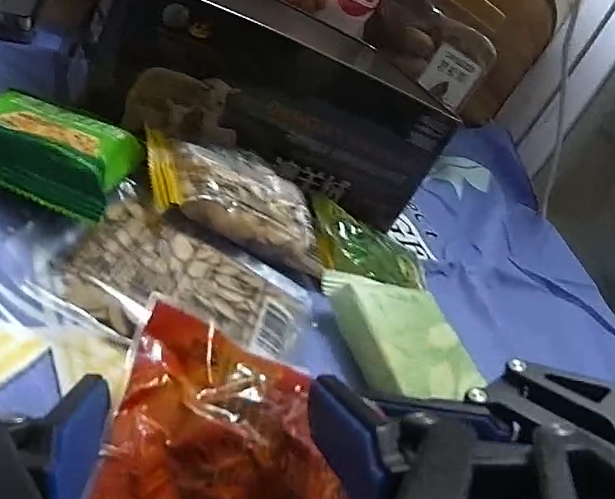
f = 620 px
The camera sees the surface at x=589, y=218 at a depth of 69.1 cm.
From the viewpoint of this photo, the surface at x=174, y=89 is 26.5 cm away.
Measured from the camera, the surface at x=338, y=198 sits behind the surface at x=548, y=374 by 12.9 cm.
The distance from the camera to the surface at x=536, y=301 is 44.4 cm.
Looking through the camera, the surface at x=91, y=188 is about 19.6 cm away.
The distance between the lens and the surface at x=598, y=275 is 67.8 cm.
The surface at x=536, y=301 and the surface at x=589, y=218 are 30.9 cm apart.
